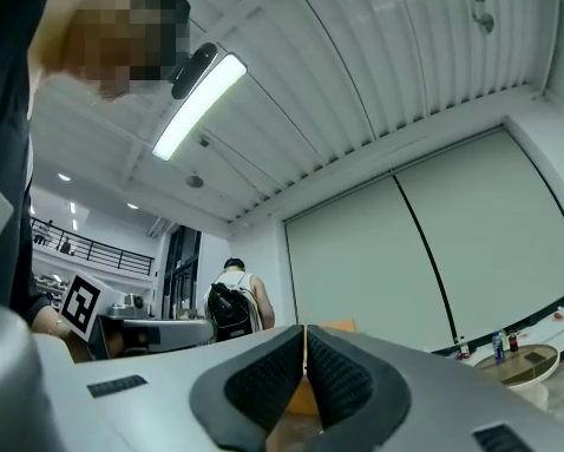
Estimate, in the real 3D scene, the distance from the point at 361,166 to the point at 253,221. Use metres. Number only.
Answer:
1.906
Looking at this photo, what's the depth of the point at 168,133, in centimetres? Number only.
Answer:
140.3
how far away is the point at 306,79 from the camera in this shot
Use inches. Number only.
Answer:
56.1
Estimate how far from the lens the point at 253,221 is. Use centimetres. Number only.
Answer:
304.1
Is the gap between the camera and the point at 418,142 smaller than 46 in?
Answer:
Nope.
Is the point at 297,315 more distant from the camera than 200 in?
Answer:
Nope.
